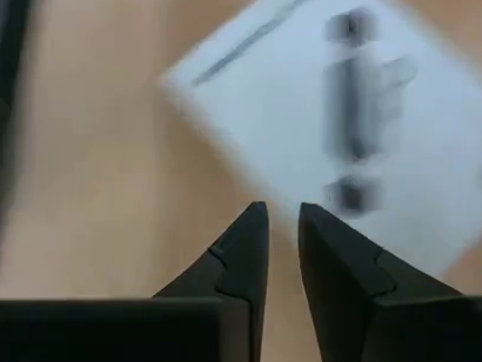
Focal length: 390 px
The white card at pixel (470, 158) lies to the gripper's right.
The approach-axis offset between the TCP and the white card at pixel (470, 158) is 1.3 in.
